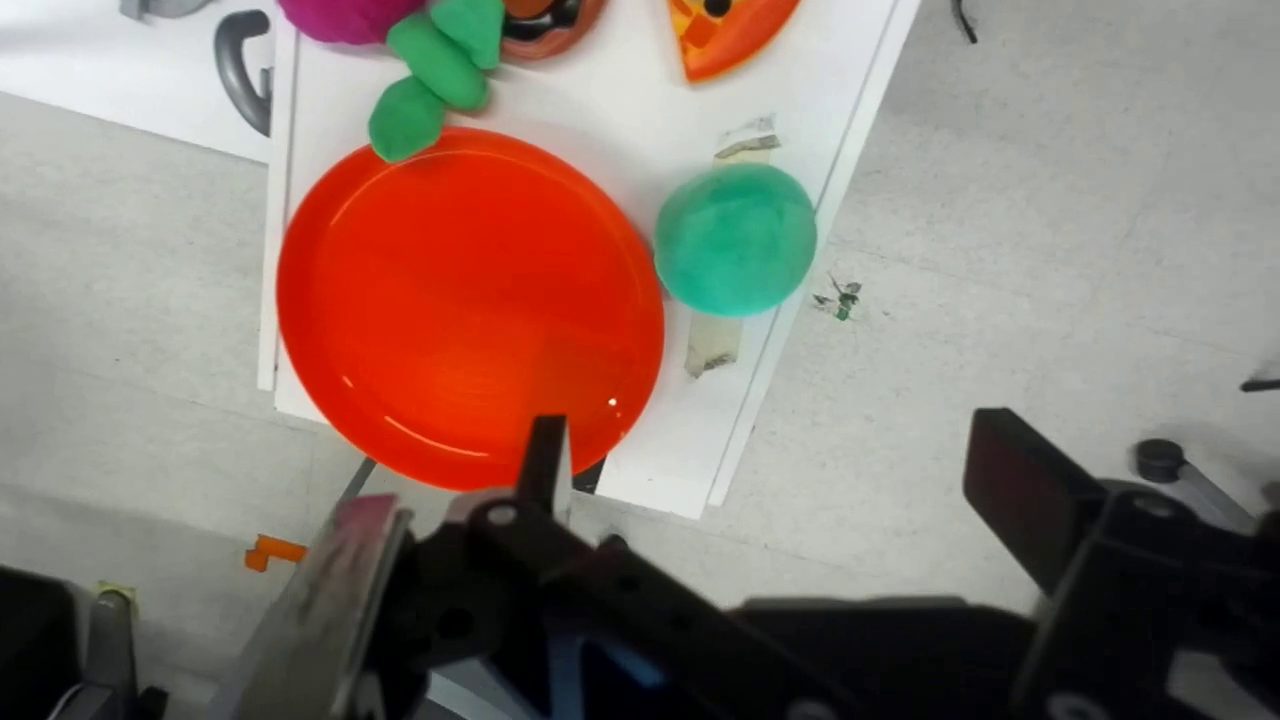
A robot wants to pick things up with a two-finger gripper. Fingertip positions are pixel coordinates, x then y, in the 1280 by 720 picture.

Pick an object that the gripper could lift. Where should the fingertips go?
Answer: [[630, 260], [838, 210]]

